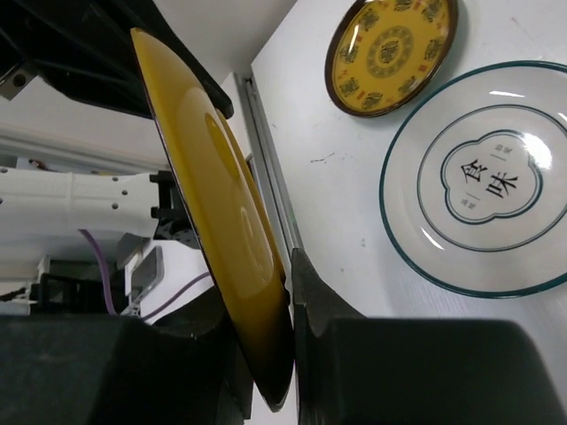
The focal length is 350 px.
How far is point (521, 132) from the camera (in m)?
0.259
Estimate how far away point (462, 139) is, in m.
0.292
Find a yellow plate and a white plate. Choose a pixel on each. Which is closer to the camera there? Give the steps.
Yellow plate: at (388, 48), depth: about 36.2 cm
White plate: at (473, 181), depth: about 27.9 cm
Depths: 27.9 < 36.2
Closer to the camera: white plate
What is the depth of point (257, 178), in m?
0.526
